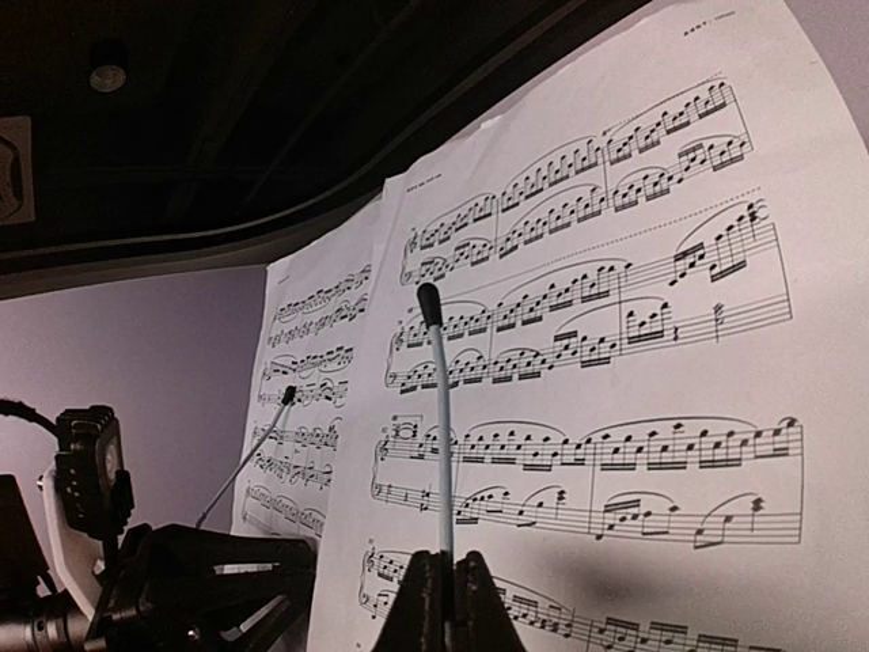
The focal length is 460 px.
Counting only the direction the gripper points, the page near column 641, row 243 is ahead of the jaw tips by 0.05 metres.
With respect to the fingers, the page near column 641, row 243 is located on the right.
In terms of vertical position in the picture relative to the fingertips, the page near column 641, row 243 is further up.
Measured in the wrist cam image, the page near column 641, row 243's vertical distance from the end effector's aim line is 0.06 metres up.
